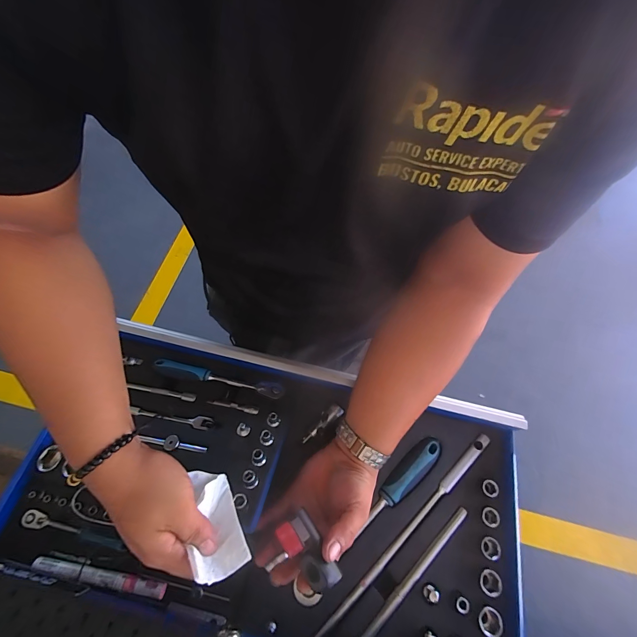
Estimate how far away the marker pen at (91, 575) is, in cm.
34.1
